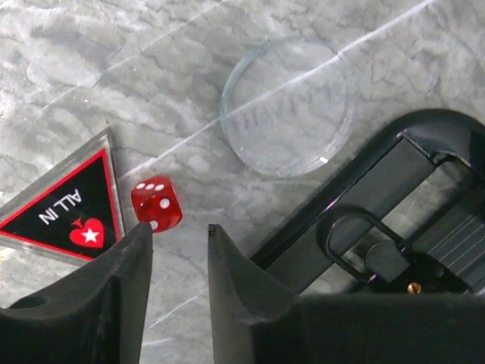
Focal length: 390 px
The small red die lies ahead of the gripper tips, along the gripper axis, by 0.02 m.
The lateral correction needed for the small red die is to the left.
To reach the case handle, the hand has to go right.
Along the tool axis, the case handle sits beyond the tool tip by 0.03 m.
